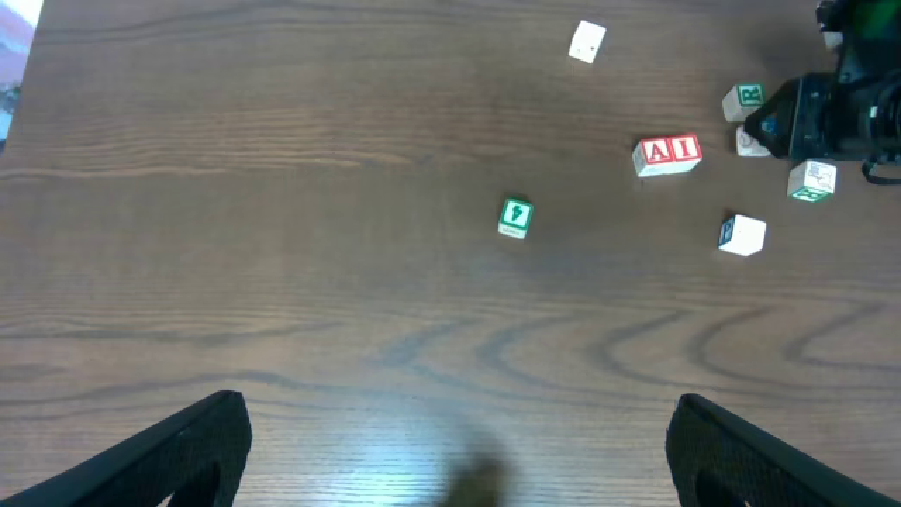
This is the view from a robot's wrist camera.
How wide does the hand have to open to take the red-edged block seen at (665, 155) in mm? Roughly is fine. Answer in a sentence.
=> The width across the red-edged block seen at (665, 155) works out to 37 mm.
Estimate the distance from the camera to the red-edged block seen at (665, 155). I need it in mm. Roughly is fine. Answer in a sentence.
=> The depth of the red-edged block seen at (665, 155) is 480 mm.
